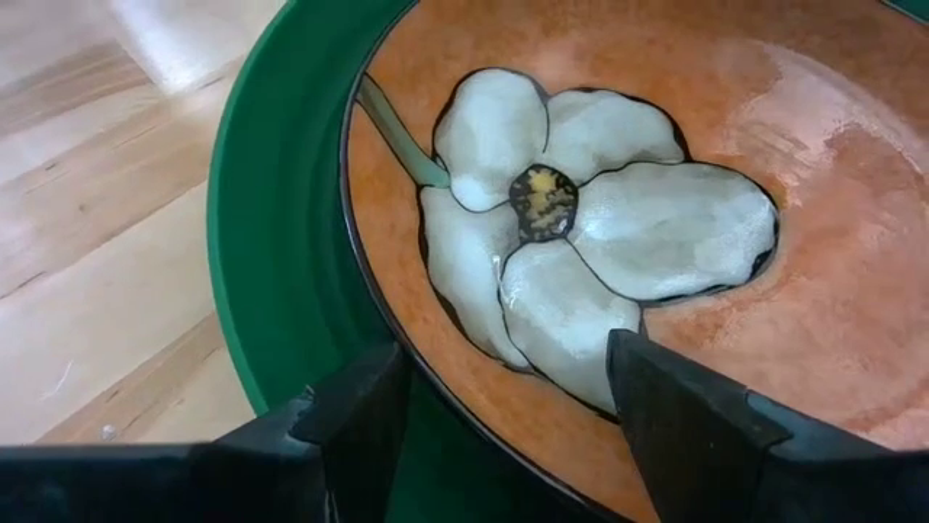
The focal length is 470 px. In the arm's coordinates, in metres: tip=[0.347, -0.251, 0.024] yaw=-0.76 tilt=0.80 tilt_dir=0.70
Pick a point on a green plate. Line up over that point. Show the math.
Green plate: pixel (301, 318)
Going straight down, the gripper lands at: (505, 358)
Gap right in the image ≈ -0.049 m
Gap up in the image ≈ 0.005 m
Image right, in the arm's axes = (cos(yaw), sin(yaw)) = (cos(-0.76), sin(-0.76)) = (0.725, -0.689)
Image up, in the arm's axes = (-sin(yaw), cos(yaw)) = (0.689, 0.725)
Move = gap right · image right + gap up · image up = -0.049 · (0.725, -0.689) + 0.005 · (0.689, 0.725) = (-0.032, 0.037) m
Goal = tip + move = (0.347, -0.251) + (-0.032, 0.037) = (0.315, -0.214) m
Length of the move = √((-0.032)² + 0.037²) = 0.049 m
Lined up to begin with (within 0.02 m)? 0.049 ≥ 0.02, so no
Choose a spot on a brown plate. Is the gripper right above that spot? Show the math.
Brown plate: pixel (786, 82)
Going straight down, the gripper lands at: (505, 358)
Gap right in the image ≈ 0.098 m
Gap up in the image ≈ 0.094 m
Image right, in the arm's axes = (cos(yaw), sin(yaw)) = (cos(-0.76), sin(-0.76)) = (0.725, -0.689)
Image up, in the arm's axes = (-sin(yaw), cos(yaw)) = (0.689, 0.725)
Move = gap right · image right + gap up · image up = 0.098 · (0.725, -0.689) + 0.094 · (0.689, 0.725) = (0.136, 0.001) m
Goal = tip + move = (0.347, -0.251) + (0.136, 0.001) = (0.483, -0.250) m
Length of the move = √(0.136² + 0.001²) = 0.136 m
Lined up (within 0.02 m)? 0.136 ≥ 0.02, so no
